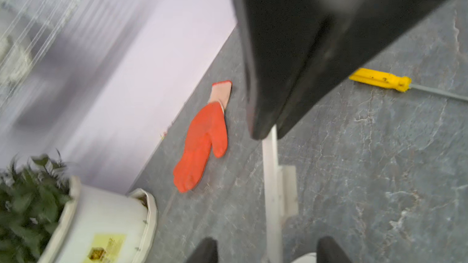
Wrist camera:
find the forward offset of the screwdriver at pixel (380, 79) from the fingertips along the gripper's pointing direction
17.6cm
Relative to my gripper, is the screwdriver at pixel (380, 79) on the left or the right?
right
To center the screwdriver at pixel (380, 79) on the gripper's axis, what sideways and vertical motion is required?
right 13.5cm, up 3.0cm
